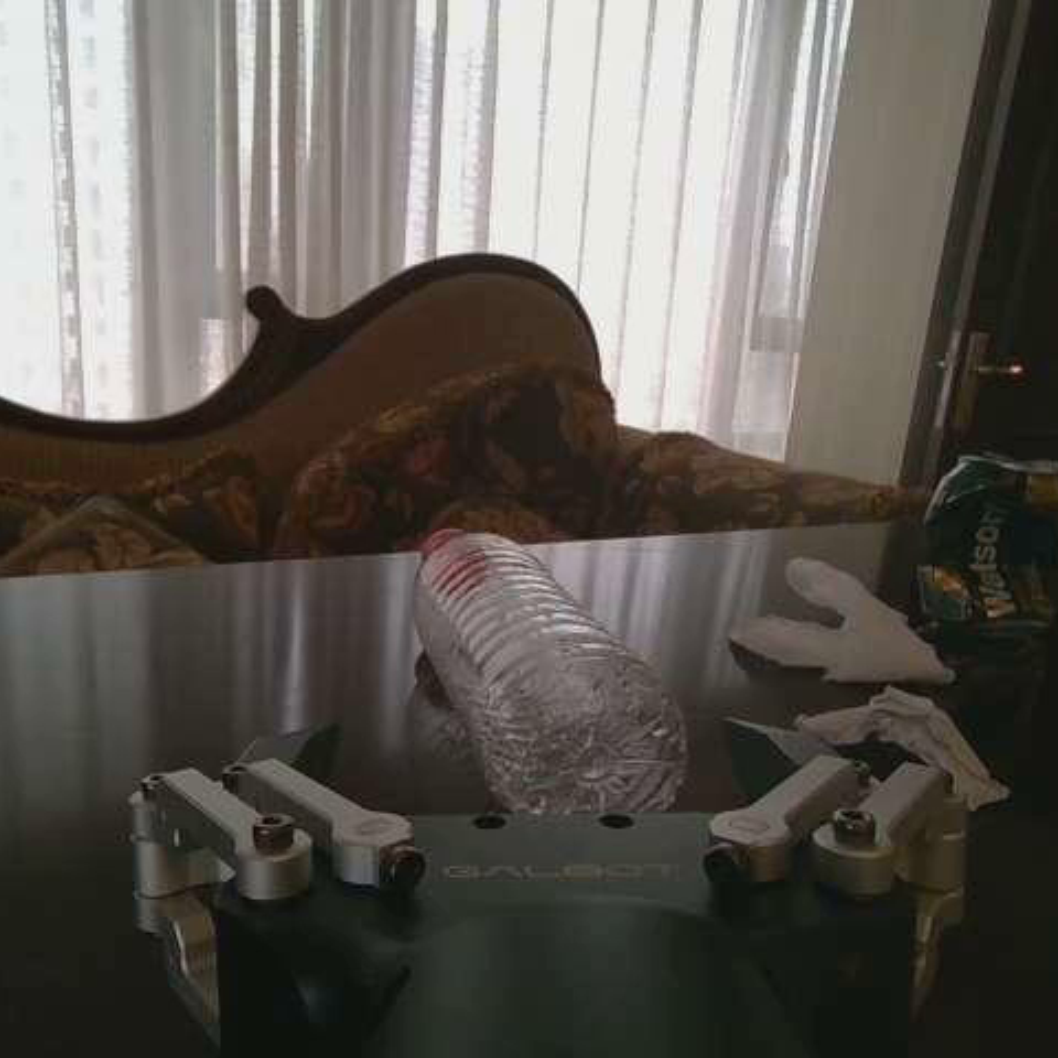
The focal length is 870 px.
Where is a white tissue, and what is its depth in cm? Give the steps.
Position in the image: (869, 649)
Edges: (829, 680), (872, 595)
Size in the image = sqrt((872 - 829)^2 + (680 - 595)^2) = 95 px
True size ≈ 4.7 cm
Depth = focal length * true size / size in the image = 870 * 4.7 / 95 = 43.0 cm
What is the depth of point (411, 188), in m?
2.364
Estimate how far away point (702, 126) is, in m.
2.725
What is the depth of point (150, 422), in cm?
161.4
